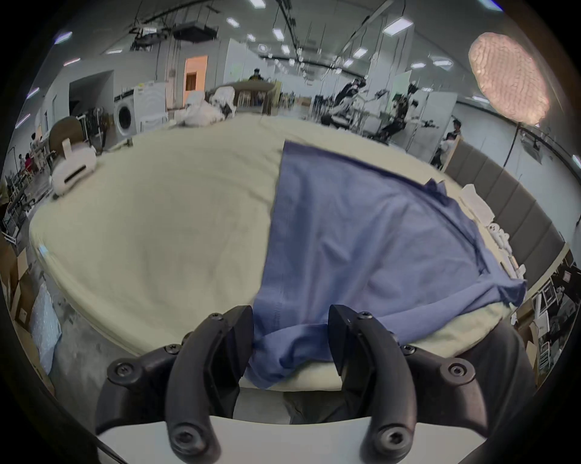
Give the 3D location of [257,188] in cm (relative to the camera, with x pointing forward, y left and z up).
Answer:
(24.5, 4.9, 6.5)

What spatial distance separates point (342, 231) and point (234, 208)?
13.5 centimetres

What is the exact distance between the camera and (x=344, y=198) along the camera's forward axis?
26.1 centimetres

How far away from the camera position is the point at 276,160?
336 mm

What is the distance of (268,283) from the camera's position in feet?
0.468

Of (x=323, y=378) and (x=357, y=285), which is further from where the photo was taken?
(x=357, y=285)

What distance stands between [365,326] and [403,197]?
34.0 centimetres

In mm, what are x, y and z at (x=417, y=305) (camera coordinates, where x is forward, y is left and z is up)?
(149, -143, -83)

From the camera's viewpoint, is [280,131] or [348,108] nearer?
[280,131]

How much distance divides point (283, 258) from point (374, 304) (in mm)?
100

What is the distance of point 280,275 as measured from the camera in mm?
150

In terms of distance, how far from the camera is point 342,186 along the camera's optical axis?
29.0cm

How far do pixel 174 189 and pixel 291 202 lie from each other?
0.181 meters

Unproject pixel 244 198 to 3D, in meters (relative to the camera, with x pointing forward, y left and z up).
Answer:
(0.224, 0.063, 0.046)

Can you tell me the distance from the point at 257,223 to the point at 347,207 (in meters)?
0.134

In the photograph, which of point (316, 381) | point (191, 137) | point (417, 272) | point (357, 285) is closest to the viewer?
point (316, 381)

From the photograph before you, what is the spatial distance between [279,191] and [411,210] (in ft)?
0.854

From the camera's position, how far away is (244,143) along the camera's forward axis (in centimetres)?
39.6

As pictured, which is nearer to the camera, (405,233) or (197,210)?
(197,210)

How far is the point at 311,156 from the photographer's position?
378 mm

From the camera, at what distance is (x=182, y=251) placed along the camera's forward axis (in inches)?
5.83

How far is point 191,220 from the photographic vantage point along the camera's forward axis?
17.9 cm

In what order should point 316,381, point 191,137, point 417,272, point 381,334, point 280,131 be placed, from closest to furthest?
point 381,334 → point 316,381 → point 417,272 → point 191,137 → point 280,131
